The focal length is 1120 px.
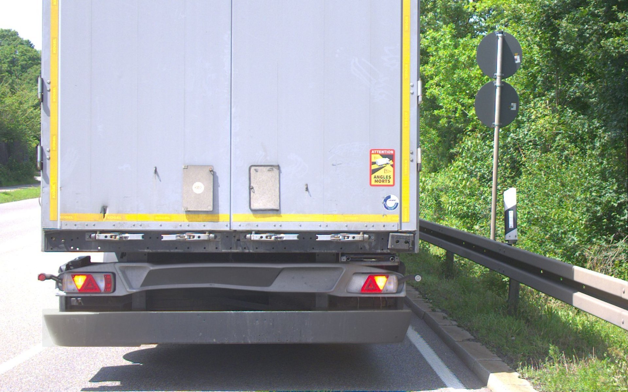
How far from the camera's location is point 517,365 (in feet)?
27.7

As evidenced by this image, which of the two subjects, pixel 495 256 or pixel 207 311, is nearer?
pixel 207 311

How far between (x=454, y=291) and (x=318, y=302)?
5.48m

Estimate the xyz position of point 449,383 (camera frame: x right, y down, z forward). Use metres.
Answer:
(1.01, 1.41, 8.26)

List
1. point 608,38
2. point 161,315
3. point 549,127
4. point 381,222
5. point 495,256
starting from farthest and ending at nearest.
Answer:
point 549,127
point 608,38
point 495,256
point 161,315
point 381,222

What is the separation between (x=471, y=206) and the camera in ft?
77.0

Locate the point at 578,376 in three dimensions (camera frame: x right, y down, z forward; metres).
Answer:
(1.83, 1.26, 7.70)

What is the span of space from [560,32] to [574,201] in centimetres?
259

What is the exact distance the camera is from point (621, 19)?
14104 millimetres

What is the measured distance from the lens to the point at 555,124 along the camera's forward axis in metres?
20.1

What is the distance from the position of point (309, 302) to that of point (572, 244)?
7159 millimetres

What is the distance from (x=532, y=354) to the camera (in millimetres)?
8790

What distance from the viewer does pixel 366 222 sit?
751 cm

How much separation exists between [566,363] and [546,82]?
1411 cm

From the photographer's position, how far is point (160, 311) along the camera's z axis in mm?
8187

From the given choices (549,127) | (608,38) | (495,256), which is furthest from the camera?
(549,127)

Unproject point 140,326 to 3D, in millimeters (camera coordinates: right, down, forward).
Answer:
(-1166, 909, 7606)

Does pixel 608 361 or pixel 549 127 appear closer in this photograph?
pixel 608 361

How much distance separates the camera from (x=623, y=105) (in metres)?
15.3

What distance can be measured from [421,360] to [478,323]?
4.95 feet

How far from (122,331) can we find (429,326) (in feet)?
14.4

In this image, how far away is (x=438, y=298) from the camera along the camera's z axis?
41.5ft

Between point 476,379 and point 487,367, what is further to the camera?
point 476,379
